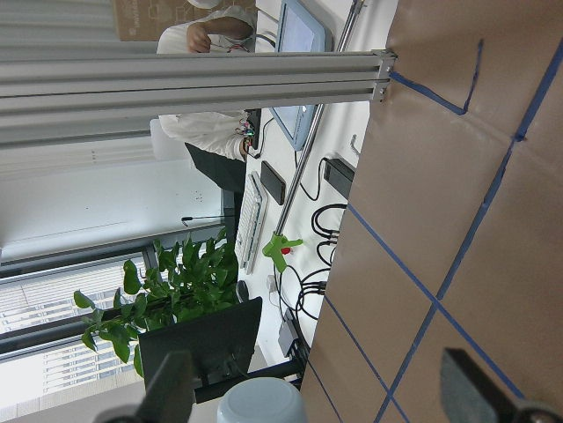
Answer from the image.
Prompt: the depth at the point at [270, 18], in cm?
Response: About 106.2 cm.

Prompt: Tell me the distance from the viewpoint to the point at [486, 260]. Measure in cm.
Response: About 48.0 cm.

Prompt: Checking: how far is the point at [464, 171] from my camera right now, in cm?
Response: About 48.7 cm.

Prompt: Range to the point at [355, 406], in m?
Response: About 0.833 m.

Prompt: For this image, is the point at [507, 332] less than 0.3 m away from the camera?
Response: No.

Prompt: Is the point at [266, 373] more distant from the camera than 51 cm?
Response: Yes.

